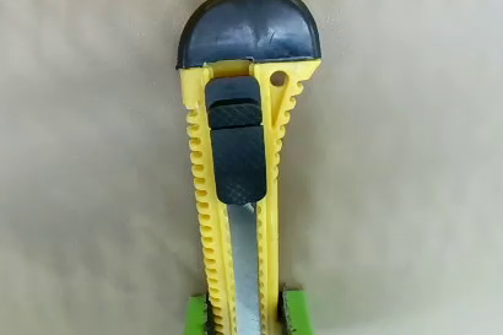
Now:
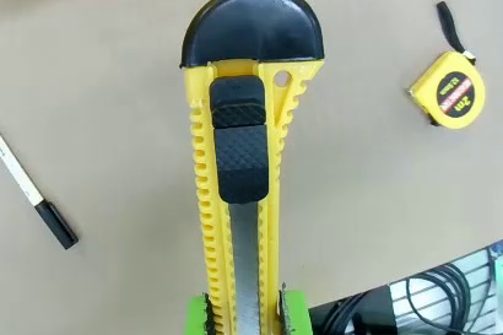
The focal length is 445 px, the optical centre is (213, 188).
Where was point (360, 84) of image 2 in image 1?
[476, 178]
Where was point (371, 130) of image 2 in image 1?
[466, 276]
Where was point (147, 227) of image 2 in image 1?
out of view
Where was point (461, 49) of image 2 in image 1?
out of view
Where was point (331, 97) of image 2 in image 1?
[406, 203]
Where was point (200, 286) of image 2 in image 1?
out of view
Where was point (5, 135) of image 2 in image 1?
out of view
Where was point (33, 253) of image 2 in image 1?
out of view
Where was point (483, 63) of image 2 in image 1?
out of view
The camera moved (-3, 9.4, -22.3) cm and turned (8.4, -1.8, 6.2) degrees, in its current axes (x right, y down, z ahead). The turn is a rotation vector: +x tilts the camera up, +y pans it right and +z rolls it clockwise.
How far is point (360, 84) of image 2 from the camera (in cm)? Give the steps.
In image 1: (476, 178)
Lens distortion: too large to triangulate
Depth by eye ≈ 35.3 cm
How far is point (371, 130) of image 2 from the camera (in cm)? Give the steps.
In image 1: (466, 276)
Lens distortion: too large to triangulate
Depth by eye ≈ 36.4 cm
